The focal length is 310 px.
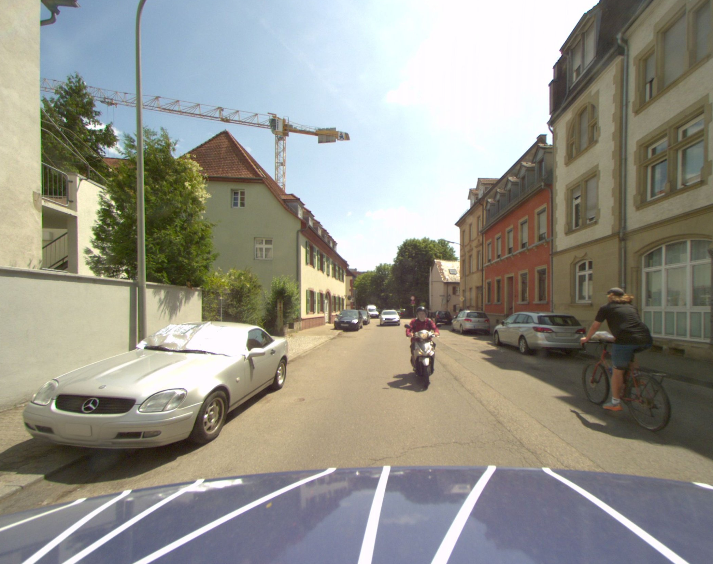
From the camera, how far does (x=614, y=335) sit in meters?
3.67

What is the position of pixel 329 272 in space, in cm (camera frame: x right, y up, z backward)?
(-232, 76, -2940)

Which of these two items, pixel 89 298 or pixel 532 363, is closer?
pixel 89 298

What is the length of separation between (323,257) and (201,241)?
60.1ft

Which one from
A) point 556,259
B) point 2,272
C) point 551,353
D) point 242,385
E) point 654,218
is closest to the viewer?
point 242,385

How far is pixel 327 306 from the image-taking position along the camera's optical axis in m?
29.5

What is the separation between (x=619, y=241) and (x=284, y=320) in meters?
15.2

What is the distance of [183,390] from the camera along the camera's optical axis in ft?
12.1

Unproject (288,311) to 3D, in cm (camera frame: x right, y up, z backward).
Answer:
(-365, -169, -1739)

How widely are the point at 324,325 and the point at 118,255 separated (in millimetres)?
19961

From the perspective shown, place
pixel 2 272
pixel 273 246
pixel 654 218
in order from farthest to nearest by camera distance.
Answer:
pixel 273 246 → pixel 654 218 → pixel 2 272

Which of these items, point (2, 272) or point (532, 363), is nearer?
point (2, 272)

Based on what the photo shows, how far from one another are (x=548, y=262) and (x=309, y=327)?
51.2 feet

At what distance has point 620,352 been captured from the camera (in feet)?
12.8

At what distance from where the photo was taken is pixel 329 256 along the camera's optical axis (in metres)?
29.8

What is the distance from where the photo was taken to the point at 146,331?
7352mm

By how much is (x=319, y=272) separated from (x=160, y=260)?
17733 millimetres

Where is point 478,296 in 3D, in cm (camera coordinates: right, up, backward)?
(1186, -147, -2896)

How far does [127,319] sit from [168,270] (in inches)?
61.3

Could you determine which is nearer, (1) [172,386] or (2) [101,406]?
(2) [101,406]

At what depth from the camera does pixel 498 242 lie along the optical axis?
23906mm

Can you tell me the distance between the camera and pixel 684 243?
831cm

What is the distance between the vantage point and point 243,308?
459 inches
